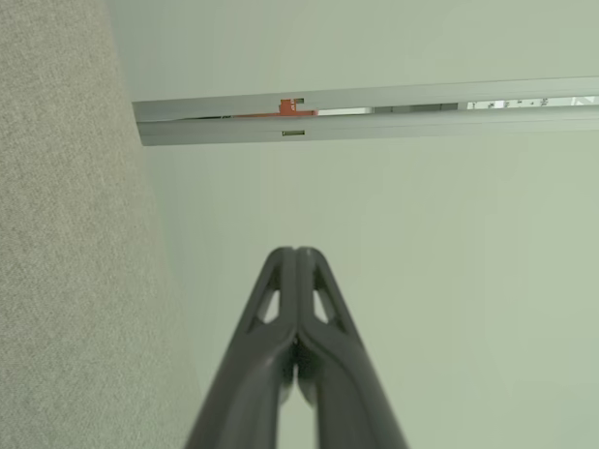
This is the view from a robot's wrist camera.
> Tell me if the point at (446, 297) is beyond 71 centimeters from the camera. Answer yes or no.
Yes.
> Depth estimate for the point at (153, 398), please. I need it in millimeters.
381 millimeters.
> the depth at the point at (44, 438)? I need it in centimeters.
23.0 centimeters.
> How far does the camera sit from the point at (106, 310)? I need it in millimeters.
307 millimeters.
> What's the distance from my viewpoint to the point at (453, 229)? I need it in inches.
32.4 inches.
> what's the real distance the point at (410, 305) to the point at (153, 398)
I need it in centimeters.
63.3 centimeters.
